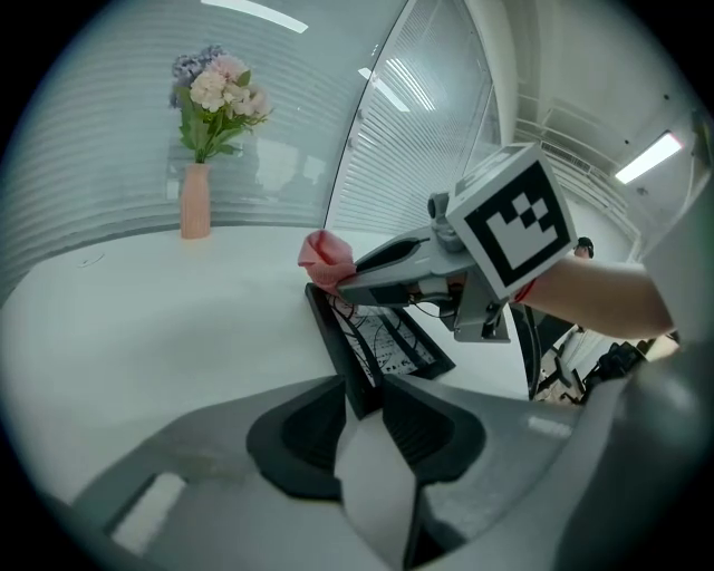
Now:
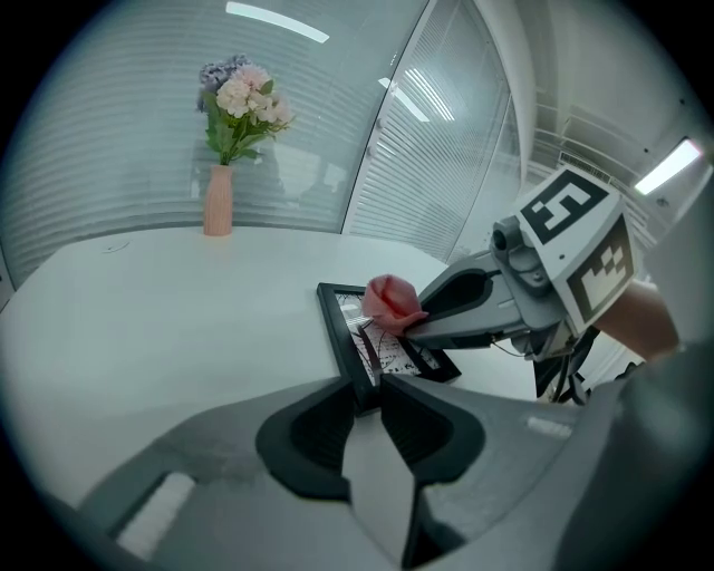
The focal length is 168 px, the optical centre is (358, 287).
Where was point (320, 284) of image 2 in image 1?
[309, 285]
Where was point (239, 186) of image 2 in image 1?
[216, 185]
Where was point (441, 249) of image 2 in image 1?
hidden
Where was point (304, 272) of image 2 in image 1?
[287, 270]
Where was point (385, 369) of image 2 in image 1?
[383, 368]
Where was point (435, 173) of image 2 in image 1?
[417, 163]
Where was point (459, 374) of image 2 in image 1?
[452, 367]
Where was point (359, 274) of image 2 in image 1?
hidden
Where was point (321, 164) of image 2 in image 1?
[301, 157]
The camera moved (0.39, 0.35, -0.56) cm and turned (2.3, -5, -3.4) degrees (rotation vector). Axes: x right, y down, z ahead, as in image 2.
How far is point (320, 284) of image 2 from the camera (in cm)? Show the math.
Match in image 1: (309, 285)
Lens distortion: small
Corrected for the turn = (309, 285) rotated by (-2.3, 5, 3.4) degrees = (325, 289)
Shift in x = 325 - 320 = 5 px, too small to triangulate
Depth: about 20.6 cm
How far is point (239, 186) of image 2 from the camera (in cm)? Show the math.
Match in image 1: (216, 185)
Lens distortion: too large to triangulate
Depth: about 30.6 cm
